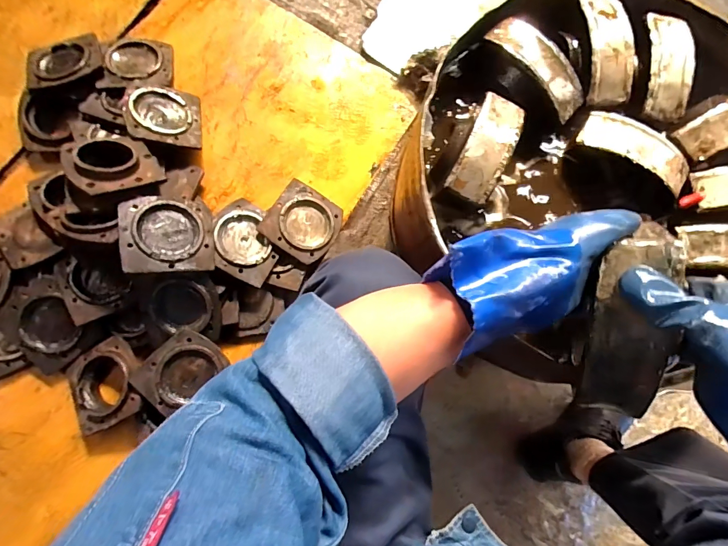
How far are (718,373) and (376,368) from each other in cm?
24.3

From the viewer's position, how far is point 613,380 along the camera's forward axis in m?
0.35

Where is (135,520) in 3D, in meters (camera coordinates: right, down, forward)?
(-0.099, 0.108, 0.168)

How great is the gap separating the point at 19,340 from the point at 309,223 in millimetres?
741

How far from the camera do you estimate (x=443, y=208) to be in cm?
55.4

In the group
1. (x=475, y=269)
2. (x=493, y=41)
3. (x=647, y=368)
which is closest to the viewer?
(x=475, y=269)

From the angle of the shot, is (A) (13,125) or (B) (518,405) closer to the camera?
(B) (518,405)

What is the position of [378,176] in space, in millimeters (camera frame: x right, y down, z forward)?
(33, -224, 903)

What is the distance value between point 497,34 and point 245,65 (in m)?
0.67

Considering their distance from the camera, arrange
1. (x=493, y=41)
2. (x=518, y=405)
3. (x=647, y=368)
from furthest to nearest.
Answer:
(x=518, y=405)
(x=493, y=41)
(x=647, y=368)

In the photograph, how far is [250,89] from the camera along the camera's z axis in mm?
964

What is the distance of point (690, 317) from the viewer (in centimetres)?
28.3

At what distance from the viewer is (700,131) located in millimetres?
542

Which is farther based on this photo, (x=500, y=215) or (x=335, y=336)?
(x=500, y=215)

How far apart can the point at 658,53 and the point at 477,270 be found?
506 mm

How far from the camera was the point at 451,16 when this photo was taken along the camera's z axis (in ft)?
3.33

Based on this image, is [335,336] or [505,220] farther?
[505,220]

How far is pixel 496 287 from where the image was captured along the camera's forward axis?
29.1 cm

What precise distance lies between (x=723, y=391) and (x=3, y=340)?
1306 mm

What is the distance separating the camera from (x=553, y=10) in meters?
0.56

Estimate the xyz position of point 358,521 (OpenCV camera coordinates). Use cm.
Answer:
(-0.5, 21.6, 33.6)

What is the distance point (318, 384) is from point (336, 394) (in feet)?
0.04

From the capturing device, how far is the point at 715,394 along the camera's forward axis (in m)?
0.28
